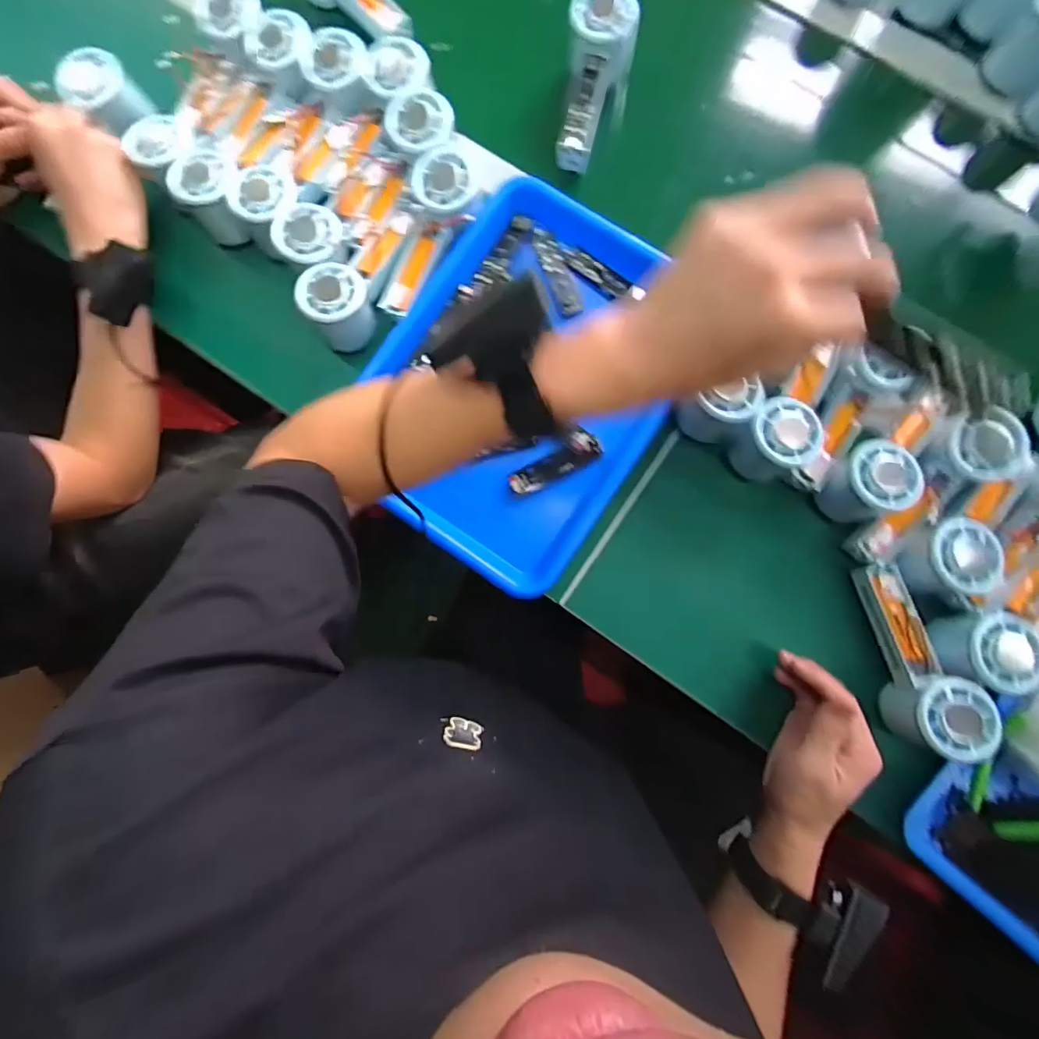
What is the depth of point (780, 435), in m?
0.402
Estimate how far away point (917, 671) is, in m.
0.383
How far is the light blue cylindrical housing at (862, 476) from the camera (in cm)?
42.0
